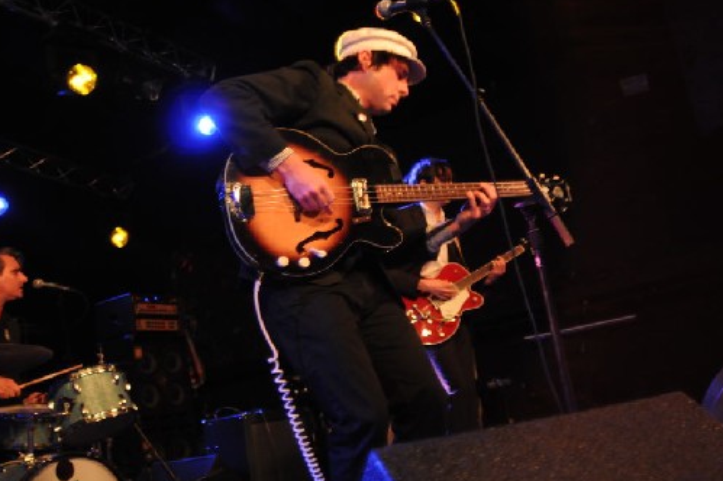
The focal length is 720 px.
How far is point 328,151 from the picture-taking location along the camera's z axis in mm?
2849

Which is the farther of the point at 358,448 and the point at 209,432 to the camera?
the point at 209,432

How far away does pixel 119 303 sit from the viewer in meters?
7.92

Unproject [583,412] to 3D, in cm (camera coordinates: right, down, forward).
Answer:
(58, 45, 188)

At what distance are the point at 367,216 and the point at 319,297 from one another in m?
0.43

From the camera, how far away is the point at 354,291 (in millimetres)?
2674

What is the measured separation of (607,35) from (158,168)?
531cm

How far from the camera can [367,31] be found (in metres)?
3.18

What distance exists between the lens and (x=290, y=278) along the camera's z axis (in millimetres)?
2576

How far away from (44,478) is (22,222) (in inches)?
180

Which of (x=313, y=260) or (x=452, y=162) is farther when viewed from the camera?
(x=452, y=162)

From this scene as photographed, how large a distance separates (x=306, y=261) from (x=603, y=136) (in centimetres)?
486

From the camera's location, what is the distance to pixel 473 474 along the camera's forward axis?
5.25ft

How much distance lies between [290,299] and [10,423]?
3478mm

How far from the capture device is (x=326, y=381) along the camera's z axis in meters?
2.43

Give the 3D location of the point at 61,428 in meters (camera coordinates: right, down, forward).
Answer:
(-2.15, 1.34, 5.27)

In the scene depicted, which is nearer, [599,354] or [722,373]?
[722,373]

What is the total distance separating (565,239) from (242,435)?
3.38 meters

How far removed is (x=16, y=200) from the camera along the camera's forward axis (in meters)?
8.39

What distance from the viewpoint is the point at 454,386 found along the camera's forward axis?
4.71 m

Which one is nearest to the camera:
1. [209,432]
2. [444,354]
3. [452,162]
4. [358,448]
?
[358,448]

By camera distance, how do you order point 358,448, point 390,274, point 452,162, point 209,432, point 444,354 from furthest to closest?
1. point 452,162
2. point 209,432
3. point 444,354
4. point 390,274
5. point 358,448

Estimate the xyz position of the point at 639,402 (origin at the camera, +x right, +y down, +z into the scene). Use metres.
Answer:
(0.76, 0.44, 1.96)
